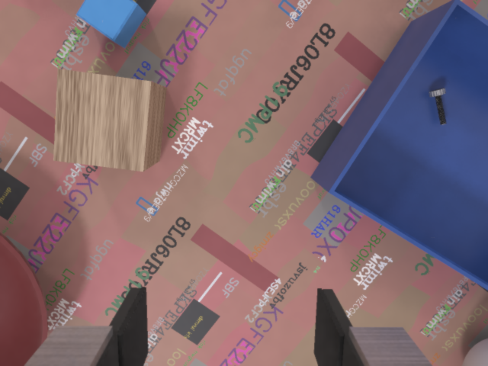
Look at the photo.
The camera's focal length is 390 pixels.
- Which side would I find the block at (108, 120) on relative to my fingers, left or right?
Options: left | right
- left
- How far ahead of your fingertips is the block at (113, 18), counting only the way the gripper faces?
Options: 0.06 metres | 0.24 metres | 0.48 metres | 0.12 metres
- 0.12 metres
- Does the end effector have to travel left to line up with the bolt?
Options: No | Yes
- No
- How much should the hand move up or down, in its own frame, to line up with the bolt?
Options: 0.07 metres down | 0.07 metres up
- 0.07 metres up
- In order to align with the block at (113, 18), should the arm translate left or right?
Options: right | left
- left
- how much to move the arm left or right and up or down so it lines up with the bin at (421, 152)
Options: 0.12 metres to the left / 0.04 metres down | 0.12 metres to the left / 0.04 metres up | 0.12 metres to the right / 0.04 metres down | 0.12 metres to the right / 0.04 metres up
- 0.12 metres to the right / 0.04 metres up
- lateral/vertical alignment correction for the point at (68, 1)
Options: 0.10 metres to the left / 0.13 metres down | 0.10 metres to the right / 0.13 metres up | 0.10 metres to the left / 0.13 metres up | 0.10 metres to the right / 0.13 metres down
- 0.10 metres to the left / 0.13 metres up
